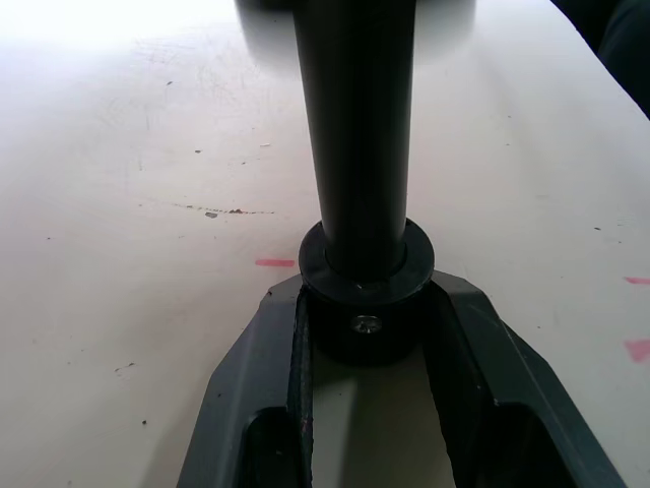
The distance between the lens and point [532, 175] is fifteen centimetres.
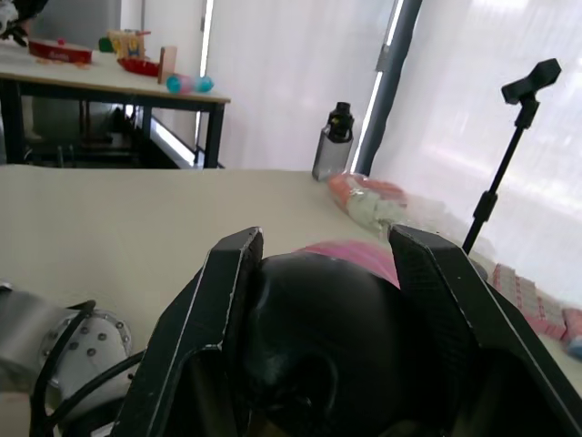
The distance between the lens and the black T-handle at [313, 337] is six centimetres.
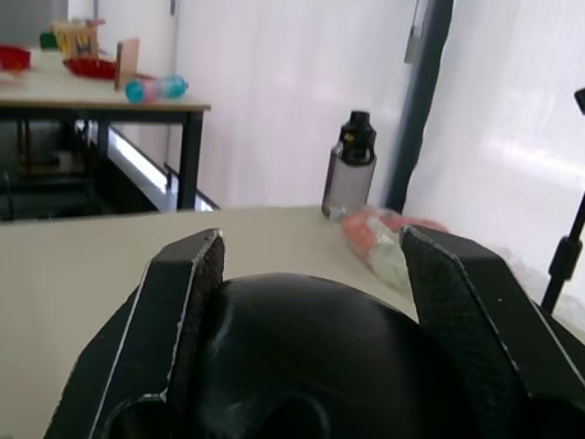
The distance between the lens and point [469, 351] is seven centimetres.
